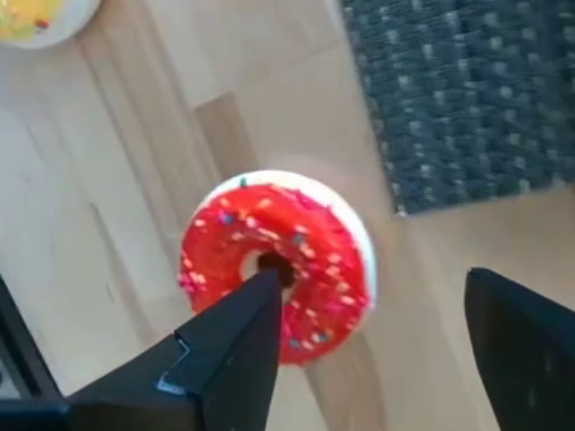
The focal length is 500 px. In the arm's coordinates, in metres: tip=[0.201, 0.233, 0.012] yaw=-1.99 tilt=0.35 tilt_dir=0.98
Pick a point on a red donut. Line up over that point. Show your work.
Red donut: at (325, 278)
Where the gripper would land: (411, 253)
Gap right in the image ≈ -0.017 m
Gap up in the image ≈ -0.002 m
Image right, in the arm's axes = (cos(yaw), sin(yaw)) = (cos(-1.99), sin(-1.99)) = (-0.407, -0.913)
Image up, in the arm's axes = (-sin(yaw), cos(yaw)) = (0.913, -0.407)
Move = gap right · image right + gap up · image up = -0.017 · (-0.407, -0.913) + (-0.002) · (0.913, -0.407) = (0.005, 0.016) m
Target = tip + move = (0.201, 0.233) + (0.005, 0.016) = (0.206, 0.249) m
Length of the move = √(0.005² + 0.016²) = 0.017 m
Lined up already (within 0.02 m)? 0.017 < 0.02, so yes
